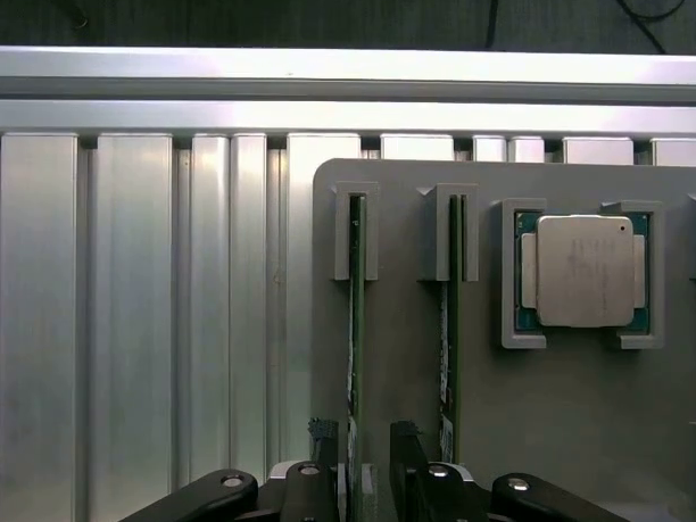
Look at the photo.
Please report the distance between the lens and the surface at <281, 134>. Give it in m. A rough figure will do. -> About 0.19 m
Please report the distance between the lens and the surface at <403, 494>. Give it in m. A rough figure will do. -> About 0.11 m
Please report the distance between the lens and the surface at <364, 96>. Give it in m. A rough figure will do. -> About 0.20 m
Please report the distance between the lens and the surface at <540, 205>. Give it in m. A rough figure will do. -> About 0.17 m
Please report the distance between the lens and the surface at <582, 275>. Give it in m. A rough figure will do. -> About 0.17 m
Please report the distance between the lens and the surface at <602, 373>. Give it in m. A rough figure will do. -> About 0.18 m
